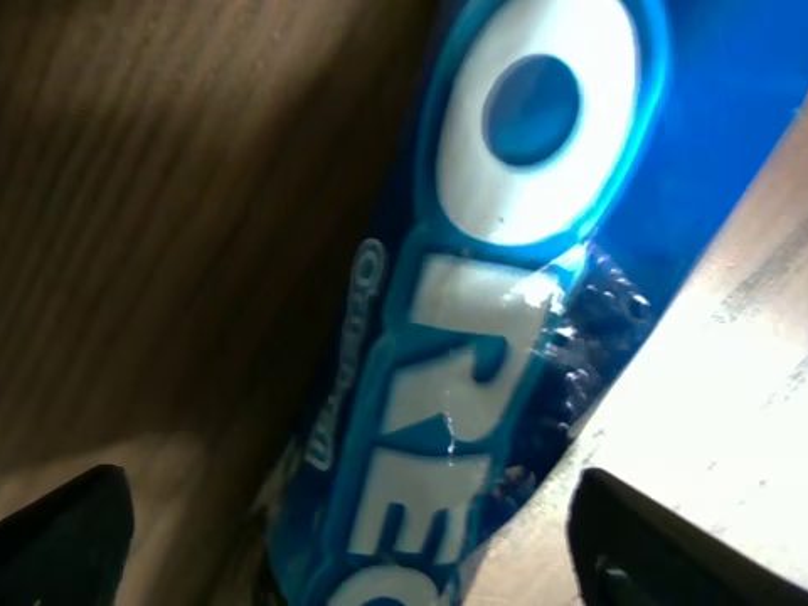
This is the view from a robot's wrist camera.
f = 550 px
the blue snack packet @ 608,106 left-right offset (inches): 1.0 to the right
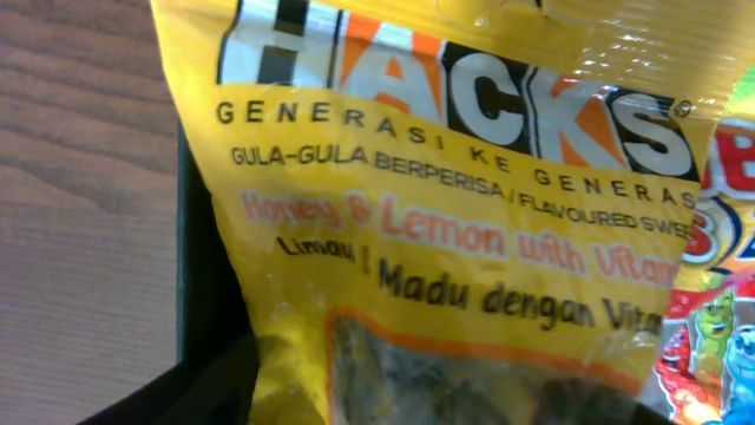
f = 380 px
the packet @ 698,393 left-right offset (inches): 3.8 to the right
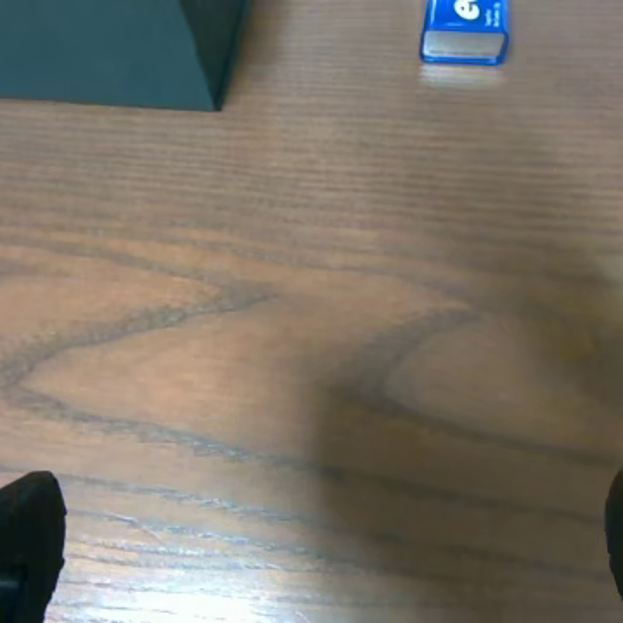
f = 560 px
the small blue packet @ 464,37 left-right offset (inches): 2.4 to the right
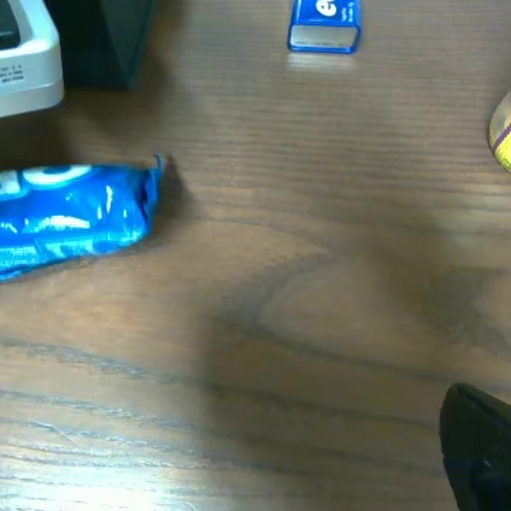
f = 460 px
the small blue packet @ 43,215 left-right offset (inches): 2.7 to the left
